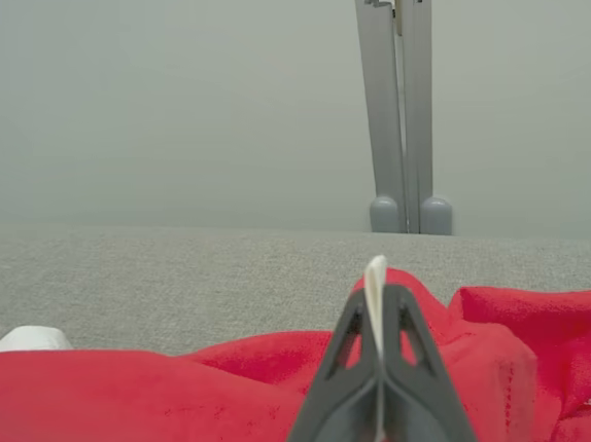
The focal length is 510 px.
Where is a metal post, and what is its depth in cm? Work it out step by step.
Position in the image: (394, 57)
Edges: (361, 66), (432, 61)
Size in pixels = sqrt((432 - 361)**2 + (66 - 61)**2) = 71 px
Physical size ~ 7.7 cm
Depth = focal length * physical size / size in pixels = 510 * 7.7 / 71 = 55.3 cm
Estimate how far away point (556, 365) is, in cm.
20.6
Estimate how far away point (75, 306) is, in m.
0.315
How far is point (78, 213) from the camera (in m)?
0.794
